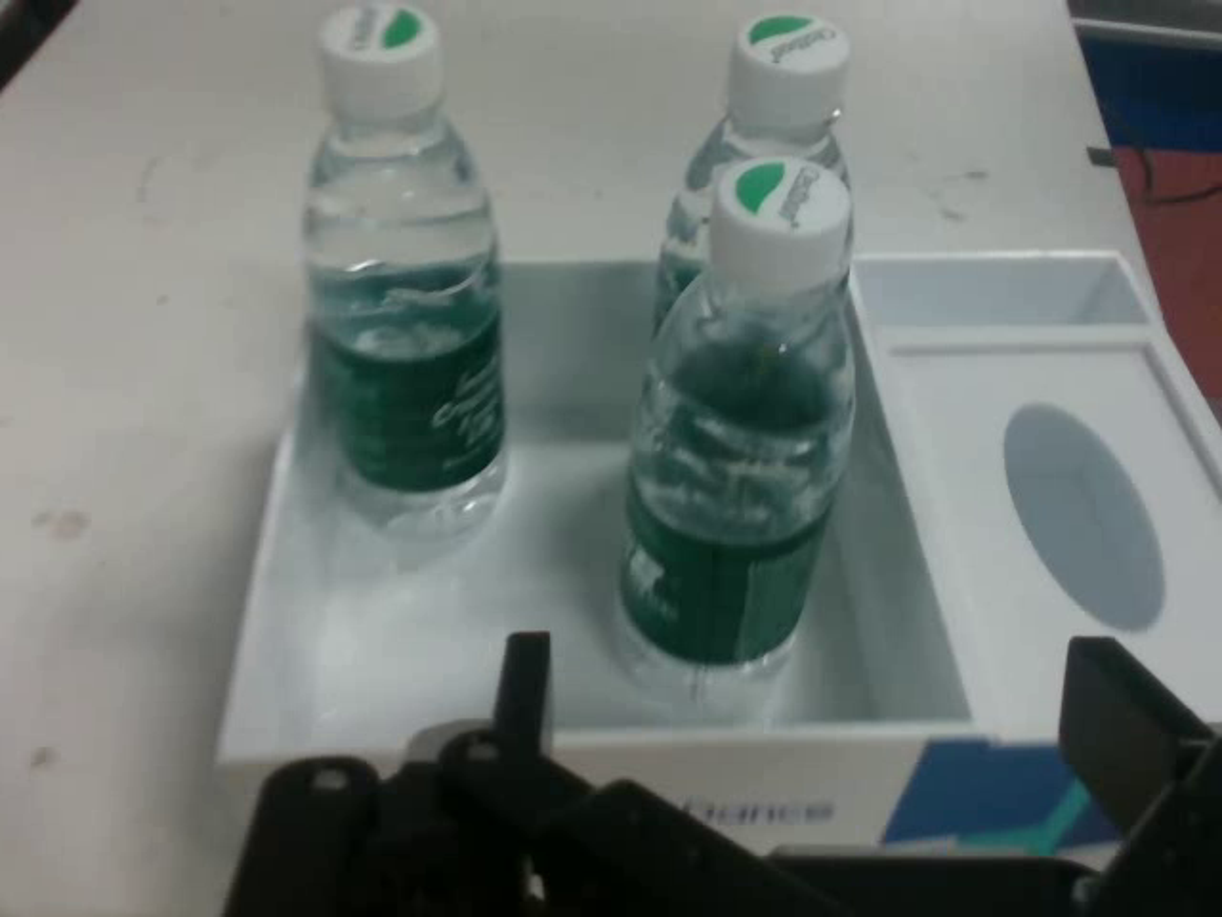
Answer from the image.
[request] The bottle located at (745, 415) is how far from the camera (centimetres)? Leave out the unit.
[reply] 28.9
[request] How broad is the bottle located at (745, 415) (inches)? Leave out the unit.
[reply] 2.2
